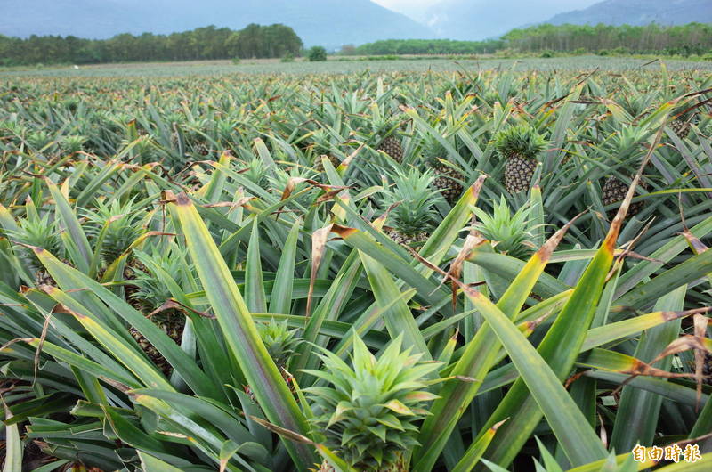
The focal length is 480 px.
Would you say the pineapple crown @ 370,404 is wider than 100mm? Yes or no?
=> Yes.
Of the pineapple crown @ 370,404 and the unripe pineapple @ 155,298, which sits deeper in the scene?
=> The unripe pineapple.
